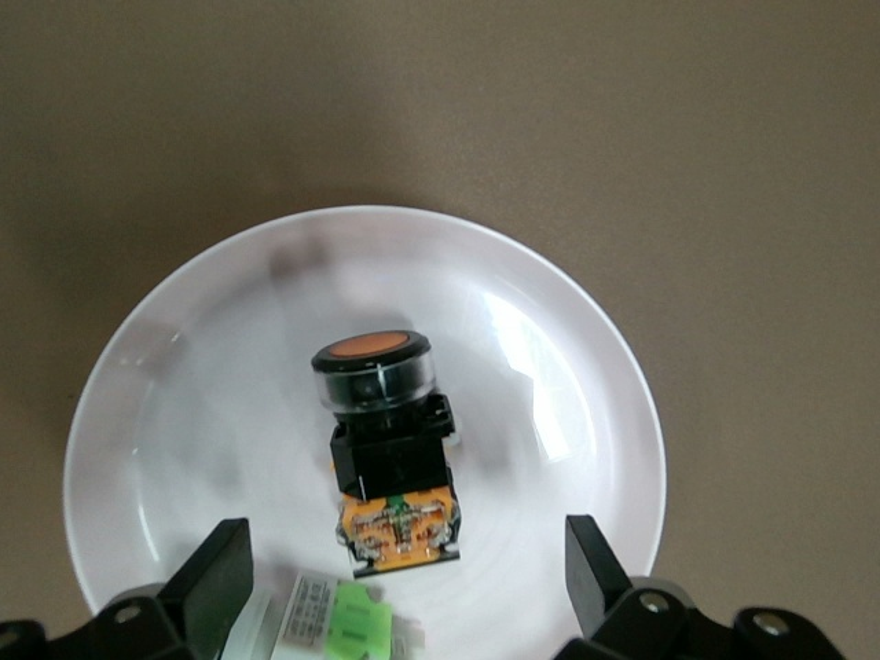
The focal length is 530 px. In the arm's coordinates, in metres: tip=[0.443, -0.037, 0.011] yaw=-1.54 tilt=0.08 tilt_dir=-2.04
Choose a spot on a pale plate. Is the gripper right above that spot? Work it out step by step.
Pale plate: at (202, 426)
Where the gripper would land: (408, 525)
Offset right in the picture ~ -0.063 m
Offset up in the picture ~ 0.031 m
Picture right, in the arm's axes = (cos(yaw), sin(yaw)) = (cos(-1.54), sin(-1.54)) = (0.031, -1.000)
Picture up, in the arm's axes = (-sin(yaw), cos(yaw)) = (1.000, 0.031)
Move = offset right * picture right + offset up * picture up = -0.063 * (0.031, -1.000) + 0.031 * (1.000, 0.031) = (0.029, 0.064) m
Goal = tip + move = (0.443, -0.037) + (0.029, 0.064) = (0.472, 0.027) m
Length of the move = sqrt(0.029**2 + 0.064**2) = 0.070 m
Lined up (within 0.02 m)? 0.070 >= 0.02, so no
